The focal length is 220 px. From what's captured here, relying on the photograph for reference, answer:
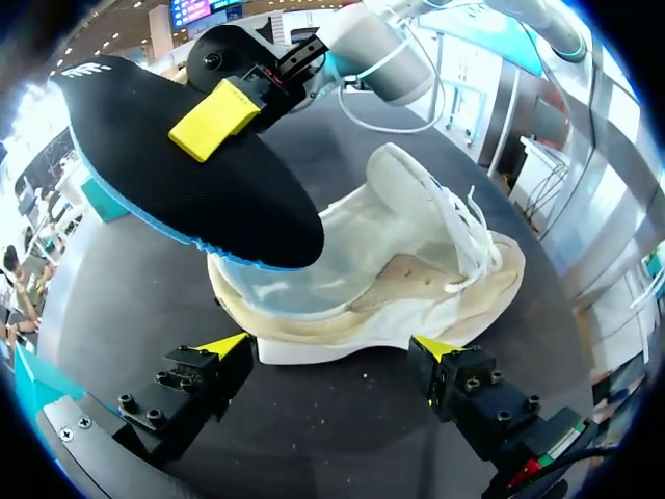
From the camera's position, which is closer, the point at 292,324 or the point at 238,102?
the point at 238,102

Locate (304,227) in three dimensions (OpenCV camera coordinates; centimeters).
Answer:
(-1.2, -1.3, 10.3)

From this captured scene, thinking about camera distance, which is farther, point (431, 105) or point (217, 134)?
point (431, 105)

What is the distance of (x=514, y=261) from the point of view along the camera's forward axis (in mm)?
156

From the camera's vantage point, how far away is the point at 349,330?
0.400 feet

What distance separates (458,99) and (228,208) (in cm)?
340.8

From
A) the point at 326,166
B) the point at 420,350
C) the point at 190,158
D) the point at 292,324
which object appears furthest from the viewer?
the point at 326,166

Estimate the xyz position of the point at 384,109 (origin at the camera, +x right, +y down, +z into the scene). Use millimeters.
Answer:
(176, -470, 586)

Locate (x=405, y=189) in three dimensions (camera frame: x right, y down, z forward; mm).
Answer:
(38, -33, 104)

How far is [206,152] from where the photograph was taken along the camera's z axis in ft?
0.231

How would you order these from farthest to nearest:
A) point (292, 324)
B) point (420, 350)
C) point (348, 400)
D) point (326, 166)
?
point (326, 166)
point (348, 400)
point (292, 324)
point (420, 350)

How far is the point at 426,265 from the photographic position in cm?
10.9

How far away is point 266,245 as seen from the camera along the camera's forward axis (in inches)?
3.24

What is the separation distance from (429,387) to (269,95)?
0.637 ft

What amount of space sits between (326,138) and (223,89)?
415mm

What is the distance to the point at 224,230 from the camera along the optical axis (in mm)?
69

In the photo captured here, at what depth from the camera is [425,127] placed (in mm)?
485

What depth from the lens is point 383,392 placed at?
158mm

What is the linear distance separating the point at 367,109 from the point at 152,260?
0.691 meters

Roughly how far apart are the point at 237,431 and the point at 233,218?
189 millimetres

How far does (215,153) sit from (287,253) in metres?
0.054

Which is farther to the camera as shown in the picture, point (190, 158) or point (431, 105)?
point (431, 105)

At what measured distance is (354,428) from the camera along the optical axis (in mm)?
140
